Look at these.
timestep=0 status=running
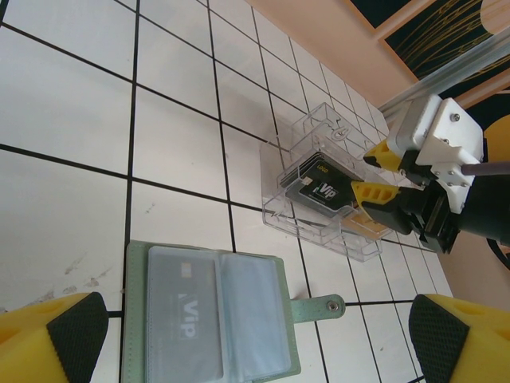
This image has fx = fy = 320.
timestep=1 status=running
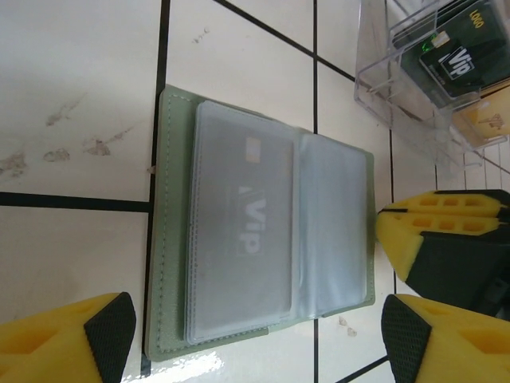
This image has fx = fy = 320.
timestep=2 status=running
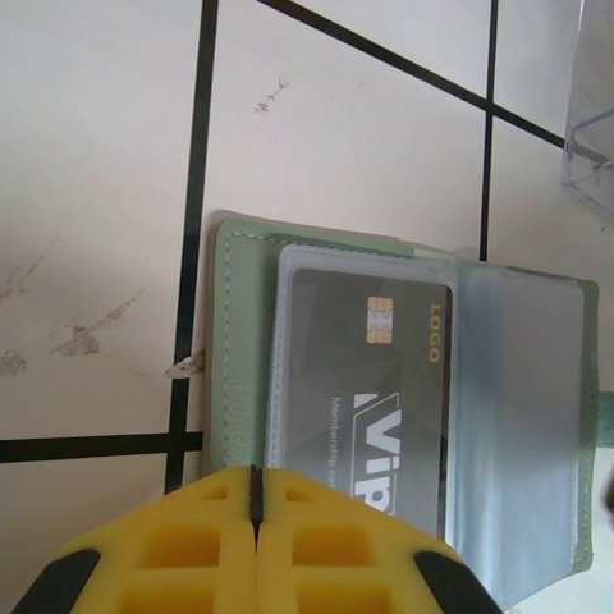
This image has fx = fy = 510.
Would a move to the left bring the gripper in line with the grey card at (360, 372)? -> No
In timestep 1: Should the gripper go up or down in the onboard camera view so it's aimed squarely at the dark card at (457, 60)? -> Up
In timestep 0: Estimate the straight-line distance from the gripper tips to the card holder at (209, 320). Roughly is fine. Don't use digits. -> Fifteen centimetres
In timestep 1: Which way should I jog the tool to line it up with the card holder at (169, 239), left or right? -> Left
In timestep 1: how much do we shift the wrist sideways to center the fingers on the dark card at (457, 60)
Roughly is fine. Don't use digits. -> Fourteen centimetres right
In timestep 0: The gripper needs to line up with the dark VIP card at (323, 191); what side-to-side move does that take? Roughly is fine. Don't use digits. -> Seven centimetres right
